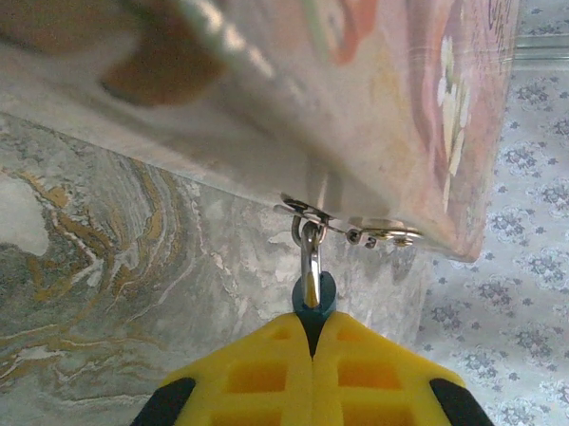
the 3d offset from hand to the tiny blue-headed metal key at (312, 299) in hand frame About 1 millimetre to the right, 15 millimetres up and 3 millimetres back.
